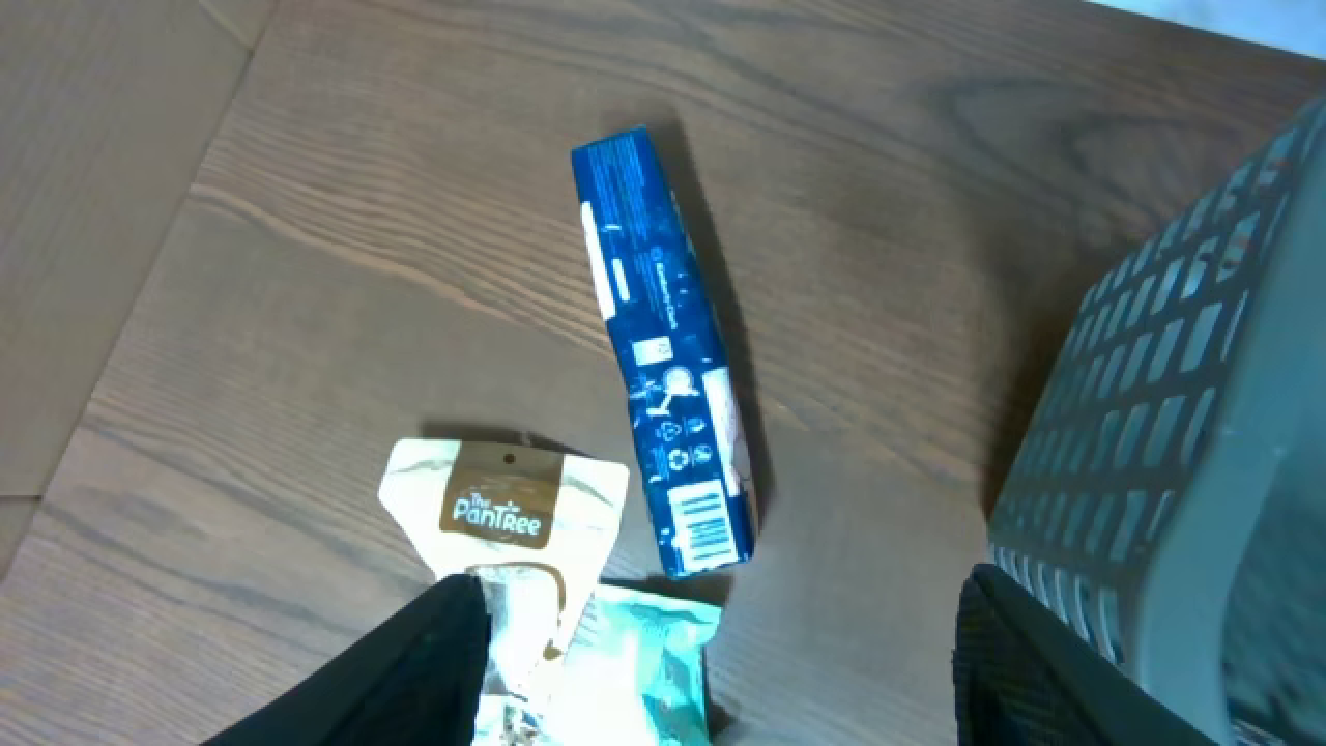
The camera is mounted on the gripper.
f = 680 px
[request] If a printer prints this photo starting from its bottom edge, which of the blue packet at pixel (655, 309) or the beige PanTree pouch gets printed first? Return JSON.
[reply] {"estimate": "the beige PanTree pouch"}
[request] Viewed upside down, would the pale teal wipes packet at pixel (628, 701) look higher in the photo than the beige PanTree pouch? Return JSON.
[reply] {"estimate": "yes"}
